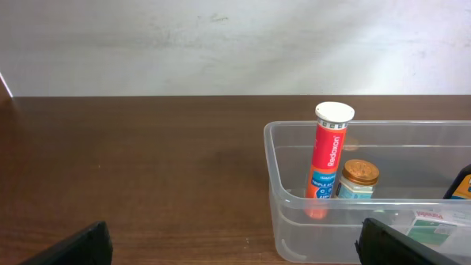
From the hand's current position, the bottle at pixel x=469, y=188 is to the right.
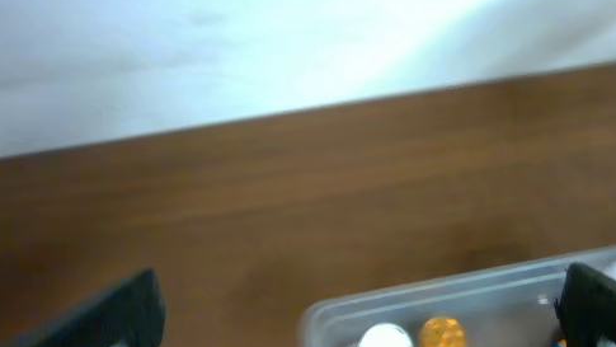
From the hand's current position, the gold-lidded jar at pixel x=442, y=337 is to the right.
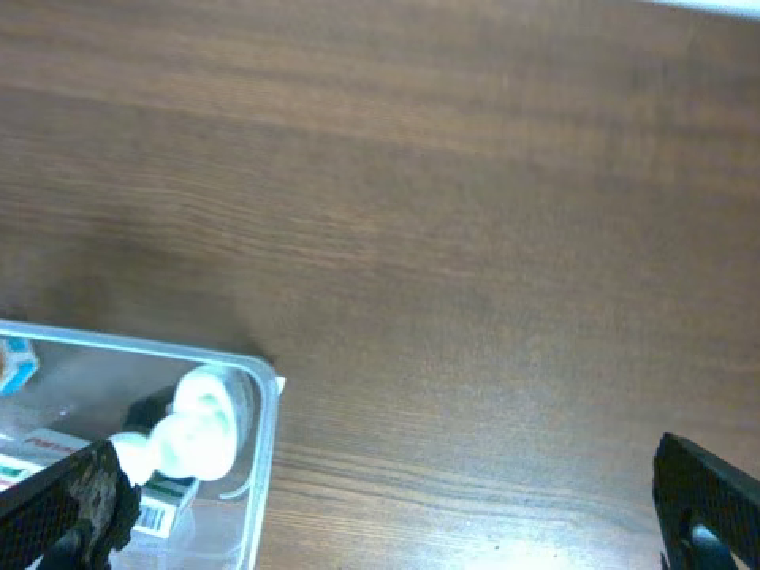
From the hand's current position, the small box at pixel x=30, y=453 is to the left.
